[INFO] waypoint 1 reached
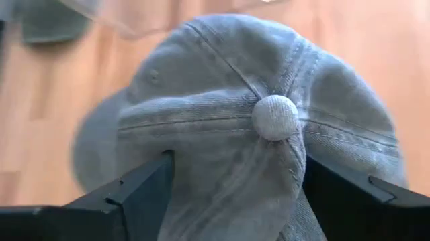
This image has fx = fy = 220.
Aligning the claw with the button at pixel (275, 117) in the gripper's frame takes 1 cm right and 3 cm up.
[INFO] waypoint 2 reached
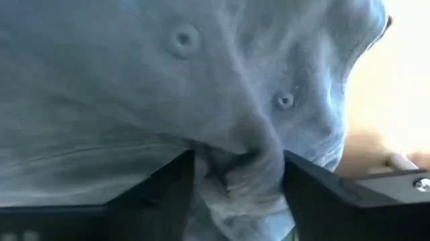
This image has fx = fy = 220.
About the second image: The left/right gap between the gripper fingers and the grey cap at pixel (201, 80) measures 2 cm left.
